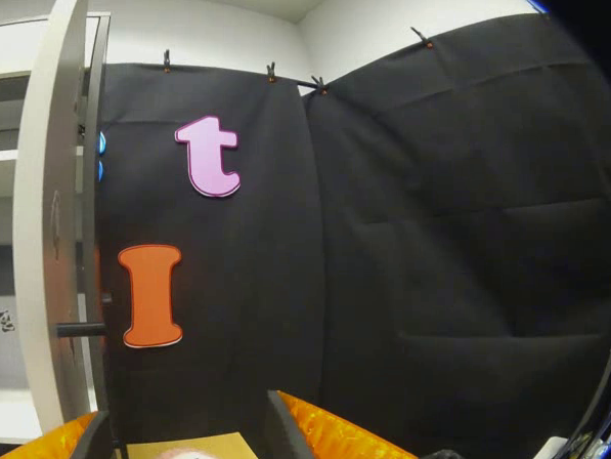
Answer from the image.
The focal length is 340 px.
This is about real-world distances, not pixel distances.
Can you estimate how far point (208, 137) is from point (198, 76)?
27.3 centimetres
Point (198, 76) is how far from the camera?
94.3 centimetres
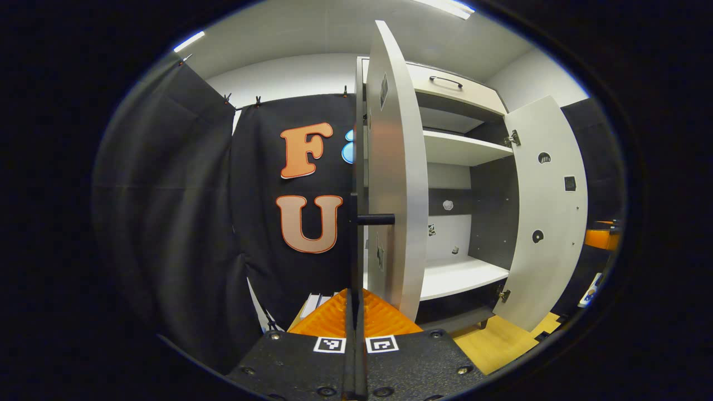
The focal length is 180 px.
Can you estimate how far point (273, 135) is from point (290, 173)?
17.4 centimetres
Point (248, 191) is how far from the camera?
51.9 centimetres
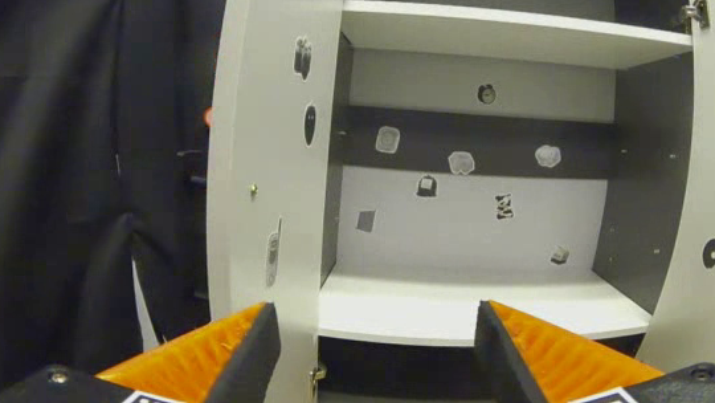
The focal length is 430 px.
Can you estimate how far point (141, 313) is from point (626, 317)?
110.7 centimetres
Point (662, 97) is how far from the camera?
42.4 centimetres
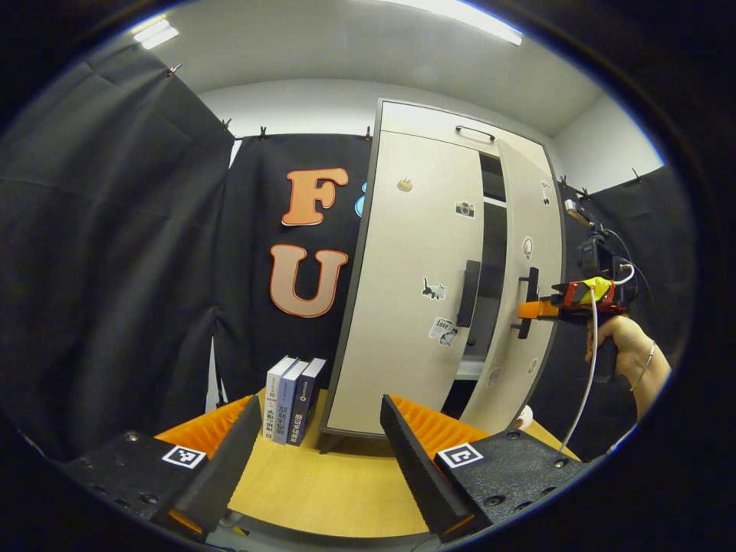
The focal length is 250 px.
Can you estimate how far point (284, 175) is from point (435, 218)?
85.7 centimetres
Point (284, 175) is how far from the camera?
103.5 centimetres
